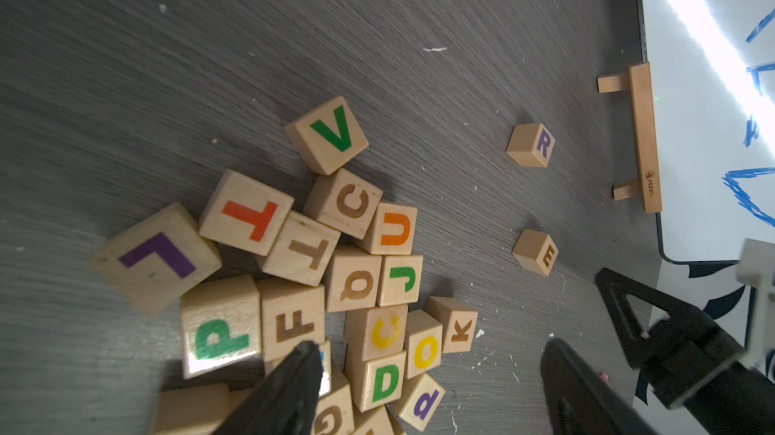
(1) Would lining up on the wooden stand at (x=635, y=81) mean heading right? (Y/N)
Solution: Y
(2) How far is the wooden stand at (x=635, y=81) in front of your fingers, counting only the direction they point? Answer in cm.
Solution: about 32.5 centimeters
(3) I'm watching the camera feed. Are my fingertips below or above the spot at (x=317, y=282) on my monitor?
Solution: below
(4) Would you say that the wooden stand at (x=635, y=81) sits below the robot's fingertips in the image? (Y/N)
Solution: N
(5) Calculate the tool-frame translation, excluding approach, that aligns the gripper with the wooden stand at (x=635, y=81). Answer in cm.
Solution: right by 26.2 centimeters / up by 3.3 centimeters
